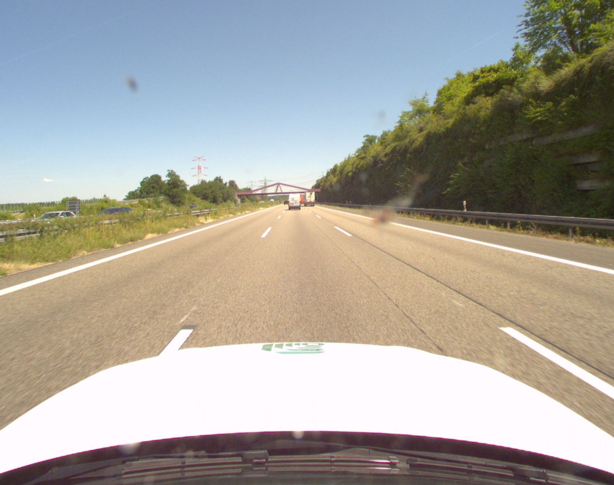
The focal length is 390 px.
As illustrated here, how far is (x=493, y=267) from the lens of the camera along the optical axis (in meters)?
8.64

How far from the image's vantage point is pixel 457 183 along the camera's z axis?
92.9ft

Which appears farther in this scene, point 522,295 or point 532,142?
point 532,142

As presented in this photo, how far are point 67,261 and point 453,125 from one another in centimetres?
3106

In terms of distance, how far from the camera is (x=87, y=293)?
648 cm

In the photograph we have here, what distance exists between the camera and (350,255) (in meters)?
10.7

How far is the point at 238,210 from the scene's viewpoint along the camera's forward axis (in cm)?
4706

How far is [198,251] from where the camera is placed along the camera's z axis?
11.9m

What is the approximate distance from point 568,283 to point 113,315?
7378 mm

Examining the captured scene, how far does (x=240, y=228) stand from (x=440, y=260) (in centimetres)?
1401

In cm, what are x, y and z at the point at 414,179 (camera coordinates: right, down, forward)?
(1140, -674, 4114)

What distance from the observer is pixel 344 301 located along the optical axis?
19.4 ft

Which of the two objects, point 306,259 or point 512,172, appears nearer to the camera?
point 306,259

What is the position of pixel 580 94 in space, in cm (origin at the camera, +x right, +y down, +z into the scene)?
(1292, -695, 1823)

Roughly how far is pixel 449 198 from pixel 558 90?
42.1 feet

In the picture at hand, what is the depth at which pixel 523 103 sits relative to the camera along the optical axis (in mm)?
22590

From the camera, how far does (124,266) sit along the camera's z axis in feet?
29.9

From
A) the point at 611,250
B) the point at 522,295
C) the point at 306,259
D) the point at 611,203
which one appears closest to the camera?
the point at 522,295

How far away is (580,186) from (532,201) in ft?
10.1

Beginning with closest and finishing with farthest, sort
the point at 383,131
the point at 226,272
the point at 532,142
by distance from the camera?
the point at 226,272, the point at 532,142, the point at 383,131

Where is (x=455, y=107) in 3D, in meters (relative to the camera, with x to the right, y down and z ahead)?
(13.19, -11.97, 33.98)

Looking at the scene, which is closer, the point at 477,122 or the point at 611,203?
the point at 611,203

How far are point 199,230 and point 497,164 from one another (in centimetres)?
1809
